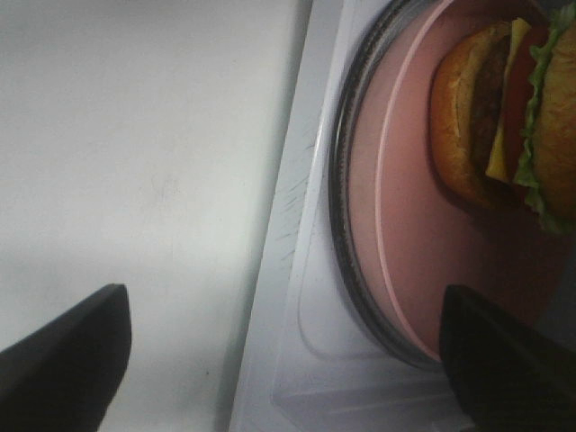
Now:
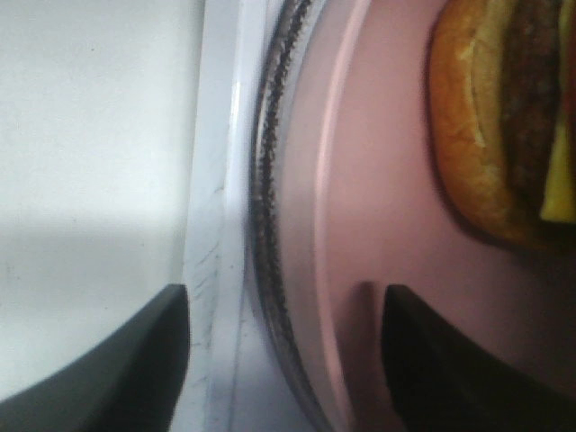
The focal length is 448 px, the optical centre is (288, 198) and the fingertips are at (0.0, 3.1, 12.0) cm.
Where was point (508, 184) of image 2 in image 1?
[470, 159]
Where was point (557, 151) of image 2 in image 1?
[497, 140]
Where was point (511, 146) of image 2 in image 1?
[474, 137]
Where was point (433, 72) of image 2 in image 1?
[434, 94]
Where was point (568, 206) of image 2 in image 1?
[502, 169]
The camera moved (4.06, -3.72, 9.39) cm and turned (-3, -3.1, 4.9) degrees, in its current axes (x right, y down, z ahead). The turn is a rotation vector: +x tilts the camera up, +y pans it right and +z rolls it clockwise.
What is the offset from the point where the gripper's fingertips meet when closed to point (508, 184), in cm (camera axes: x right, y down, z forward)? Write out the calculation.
Same point in image 1: (470, 159)
Lens distortion: small
With the camera's turn undone = (470, 159) rotated by (3, 3.1, -4.9) degrees = (495, 117)
Disparity in y = 117 − 184 = -67 px
Pixels from centre = 117 − 198 = -81 px
Depth = (focal length × move down − pixels from centre × move ahead) ÷ disparity = (448 × (-3.72) − (-81) × 9.39) ÷ (-67) = (-1666.56 − (-760.59)) ÷ (-67) = -905.97 ÷ (-67) = 13.5 cm
Right of the camera = (x − centre x) × depth ÷ focal length = (508 − 288) × 13.5 ÷ 448 = 6.6 cm
Down from the camera = (y − centre y) × depth ÷ focal length = (184 − 198) × 13.5 ÷ 448 = -0.4 cm
From the fingertips = (right, down, depth) − fingertips = (6.6, -0.4, 13.5) − (0.0, 3.1, 12.0) = (6.6, -3.5, 1.5) cm
If I closed now, would that point be between the fingertips? no
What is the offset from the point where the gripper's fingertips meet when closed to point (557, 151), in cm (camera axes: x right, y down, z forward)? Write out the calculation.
Same point in image 1: (497, 140)
Lens distortion: small
With the camera's turn undone = (497, 140) rotated by (3, 3.1, -4.9) degrees = (522, 95)
Disparity in y = 95 − 151 = -56 px
Pixels from centre = 95 − 198 = -103 px
Depth = (focal length × move down − pixels from centre × move ahead) ÷ disparity = (448 × (-3.72) − (-103) × 9.39) ÷ (-56) = (-1666.56 − (-967.17)) ÷ (-56) = -699.39 ÷ (-56) = 12.5 cm
Right of the camera = (x − centre x) × depth ÷ focal length = (557 − 288) × 12.5 ÷ 448 = 7.5 cm
Down from the camera = (y − centre y) × depth ÷ focal length = (151 − 198) × 12.5 ÷ 448 = -1.3 cm
From the fingertips = (right, down, depth) − fingertips = (7.5, -1.3, 12.5) − (0.0, 3.1, 12.0) = (7.5, -4.4, 0.5) cm
If I closed now, would that point be between the fingertips? no
